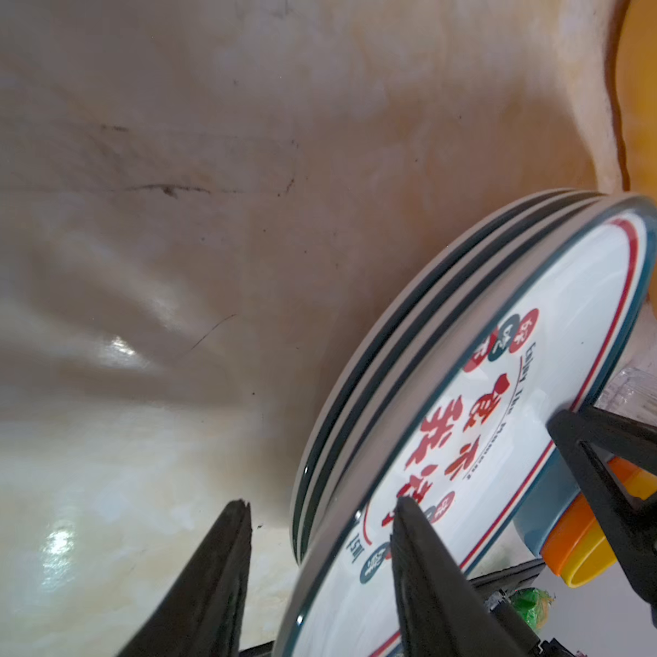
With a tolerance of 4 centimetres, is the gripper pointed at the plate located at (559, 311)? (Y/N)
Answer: N
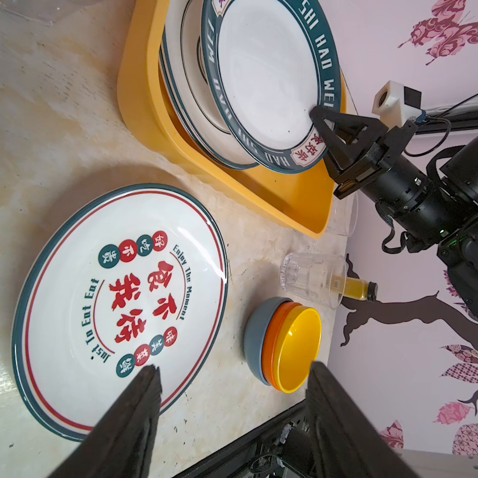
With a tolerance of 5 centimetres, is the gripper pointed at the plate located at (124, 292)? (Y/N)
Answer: N
